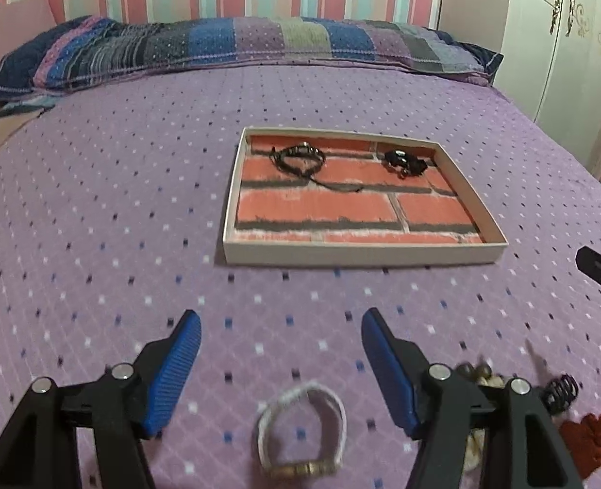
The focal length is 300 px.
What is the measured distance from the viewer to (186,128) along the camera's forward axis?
50.1 centimetres

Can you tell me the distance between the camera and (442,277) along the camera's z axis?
30.3cm

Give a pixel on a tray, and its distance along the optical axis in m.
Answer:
(356, 254), 0.288 m

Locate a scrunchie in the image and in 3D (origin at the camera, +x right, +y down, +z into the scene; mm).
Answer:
(404, 162), at (162, -124, 430)

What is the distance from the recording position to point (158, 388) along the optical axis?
6.9cm

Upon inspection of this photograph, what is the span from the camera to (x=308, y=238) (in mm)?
327

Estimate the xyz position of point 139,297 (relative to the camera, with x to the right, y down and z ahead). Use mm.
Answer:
(-154, 52, 255)

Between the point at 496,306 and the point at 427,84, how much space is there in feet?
2.825

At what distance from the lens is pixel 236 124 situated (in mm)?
511

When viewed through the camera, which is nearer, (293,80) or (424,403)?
(424,403)

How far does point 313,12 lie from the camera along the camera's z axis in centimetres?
123.7

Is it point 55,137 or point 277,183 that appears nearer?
point 277,183

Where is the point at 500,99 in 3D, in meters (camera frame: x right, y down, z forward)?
(0.829, -0.572, 0.911)

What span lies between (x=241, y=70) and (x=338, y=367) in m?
0.889

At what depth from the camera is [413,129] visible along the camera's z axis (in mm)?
559

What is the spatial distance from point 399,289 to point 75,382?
317mm

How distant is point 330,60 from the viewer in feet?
2.892

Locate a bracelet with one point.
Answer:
(297,157)

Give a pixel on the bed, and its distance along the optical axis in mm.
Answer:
(85, 206), 340 mm

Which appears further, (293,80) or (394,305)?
(293,80)

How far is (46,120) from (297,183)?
0.797 meters
